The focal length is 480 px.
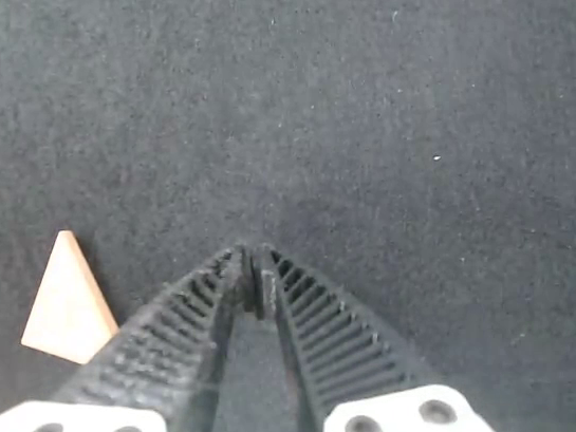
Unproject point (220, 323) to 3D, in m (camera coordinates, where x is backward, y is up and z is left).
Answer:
(-0.102, -0.023, 0.014)

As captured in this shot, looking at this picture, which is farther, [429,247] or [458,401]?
[429,247]

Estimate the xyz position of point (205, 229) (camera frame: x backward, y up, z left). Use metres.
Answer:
(-0.152, -0.004, 0.026)

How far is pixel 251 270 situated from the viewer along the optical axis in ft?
0.415

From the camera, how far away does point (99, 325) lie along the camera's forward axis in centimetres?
14.9

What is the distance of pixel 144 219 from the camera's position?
6.00 inches

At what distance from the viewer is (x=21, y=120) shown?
154 millimetres

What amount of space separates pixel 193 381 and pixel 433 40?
0.402 feet

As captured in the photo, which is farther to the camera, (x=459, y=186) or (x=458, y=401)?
(x=459, y=186)

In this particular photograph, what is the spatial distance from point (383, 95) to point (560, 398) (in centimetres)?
10.8

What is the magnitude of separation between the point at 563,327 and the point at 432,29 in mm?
101

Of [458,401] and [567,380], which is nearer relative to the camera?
[458,401]

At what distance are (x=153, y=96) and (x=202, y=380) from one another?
3.85 inches

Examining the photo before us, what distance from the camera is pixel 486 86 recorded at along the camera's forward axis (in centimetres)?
14.8

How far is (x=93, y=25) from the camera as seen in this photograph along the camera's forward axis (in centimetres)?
15.2

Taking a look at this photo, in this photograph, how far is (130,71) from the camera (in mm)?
152

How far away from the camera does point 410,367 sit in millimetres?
87

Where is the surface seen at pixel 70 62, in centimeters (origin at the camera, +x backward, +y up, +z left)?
(-15.3, 4.9, 7.0)

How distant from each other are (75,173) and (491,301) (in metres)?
0.136

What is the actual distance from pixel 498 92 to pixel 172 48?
0.103m

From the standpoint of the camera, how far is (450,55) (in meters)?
0.149
